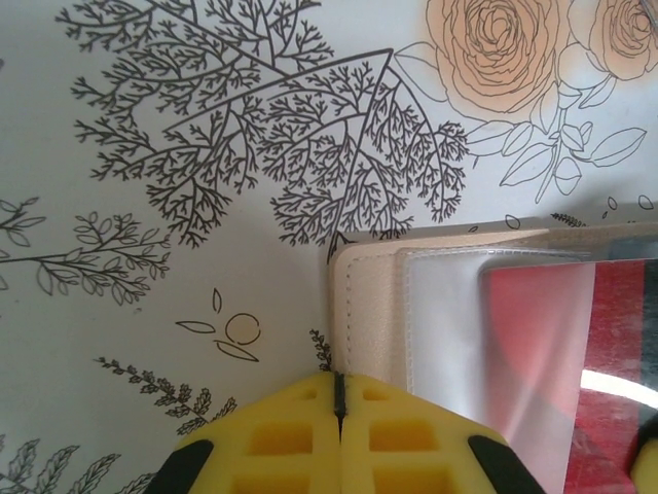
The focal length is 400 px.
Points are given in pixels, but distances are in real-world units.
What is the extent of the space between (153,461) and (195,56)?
8.4 centimetres

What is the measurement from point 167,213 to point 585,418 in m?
0.131

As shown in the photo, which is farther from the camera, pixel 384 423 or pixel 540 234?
pixel 540 234

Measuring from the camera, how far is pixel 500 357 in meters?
0.107

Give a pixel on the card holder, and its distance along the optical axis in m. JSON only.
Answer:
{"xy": [369, 314], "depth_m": 0.094}

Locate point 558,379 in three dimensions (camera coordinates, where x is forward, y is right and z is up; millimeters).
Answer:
(116, 66, -38)

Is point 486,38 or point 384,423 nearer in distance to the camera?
point 384,423

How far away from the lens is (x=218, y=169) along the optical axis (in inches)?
3.12

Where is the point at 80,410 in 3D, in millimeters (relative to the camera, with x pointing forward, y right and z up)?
(79, -50, -32)

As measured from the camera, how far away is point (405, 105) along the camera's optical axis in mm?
89

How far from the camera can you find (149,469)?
0.085 metres

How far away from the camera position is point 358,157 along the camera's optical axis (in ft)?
0.288

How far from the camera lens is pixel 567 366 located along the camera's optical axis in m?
0.116

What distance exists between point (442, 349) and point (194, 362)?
5.9 centimetres

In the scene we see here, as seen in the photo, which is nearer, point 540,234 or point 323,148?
point 323,148

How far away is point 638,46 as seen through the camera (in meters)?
0.106

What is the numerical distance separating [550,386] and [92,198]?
125mm

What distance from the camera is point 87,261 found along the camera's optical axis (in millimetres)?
75
